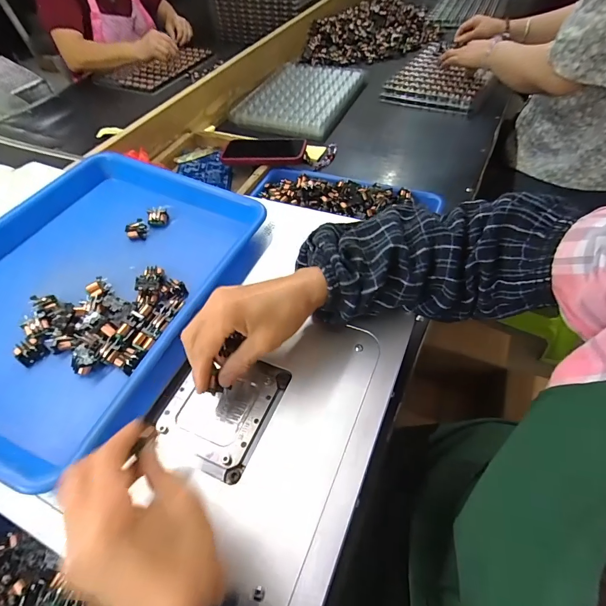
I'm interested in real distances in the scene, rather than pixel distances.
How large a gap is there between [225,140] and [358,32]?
0.671 meters

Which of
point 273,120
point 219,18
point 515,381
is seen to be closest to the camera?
point 273,120

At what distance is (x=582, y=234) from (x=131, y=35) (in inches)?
57.65

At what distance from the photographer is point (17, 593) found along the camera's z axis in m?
0.304

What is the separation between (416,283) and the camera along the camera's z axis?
29.9 centimetres

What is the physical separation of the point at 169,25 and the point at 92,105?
1.499 ft

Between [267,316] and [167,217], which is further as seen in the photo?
[167,217]

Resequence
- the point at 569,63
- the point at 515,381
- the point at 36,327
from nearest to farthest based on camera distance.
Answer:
the point at 36,327
the point at 569,63
the point at 515,381

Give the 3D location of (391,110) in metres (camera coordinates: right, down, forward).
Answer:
(0.221, -0.479, 0.885)

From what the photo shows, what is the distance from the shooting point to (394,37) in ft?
3.701

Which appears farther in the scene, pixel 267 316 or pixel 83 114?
pixel 83 114

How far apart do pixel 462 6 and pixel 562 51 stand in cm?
85.0

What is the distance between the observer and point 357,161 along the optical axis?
0.744 meters

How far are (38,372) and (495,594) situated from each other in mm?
372

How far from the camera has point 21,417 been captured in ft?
0.967

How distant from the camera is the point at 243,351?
10.82 inches

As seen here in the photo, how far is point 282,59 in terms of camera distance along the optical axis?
1087 millimetres

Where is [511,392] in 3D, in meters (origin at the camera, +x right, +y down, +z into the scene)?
(0.546, 0.233, 0.945)

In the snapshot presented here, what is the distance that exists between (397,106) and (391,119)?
58 mm

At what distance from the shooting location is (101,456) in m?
0.199

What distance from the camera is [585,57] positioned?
59.9cm

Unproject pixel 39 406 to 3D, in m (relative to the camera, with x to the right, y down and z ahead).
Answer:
(-0.217, 0.085, 0.301)

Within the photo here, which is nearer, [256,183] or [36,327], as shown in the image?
[36,327]
